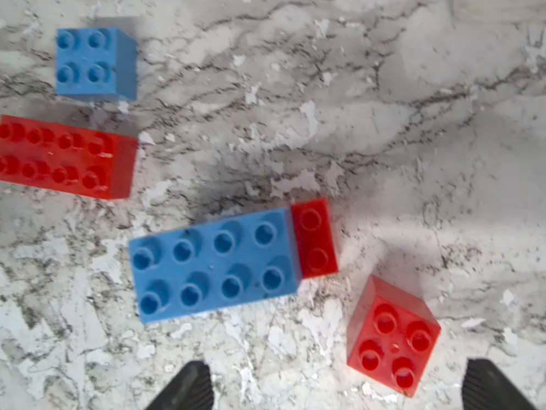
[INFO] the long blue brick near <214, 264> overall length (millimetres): 65
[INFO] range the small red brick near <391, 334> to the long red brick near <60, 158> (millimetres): 182
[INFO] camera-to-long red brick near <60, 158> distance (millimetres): 190
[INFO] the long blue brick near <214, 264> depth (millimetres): 145
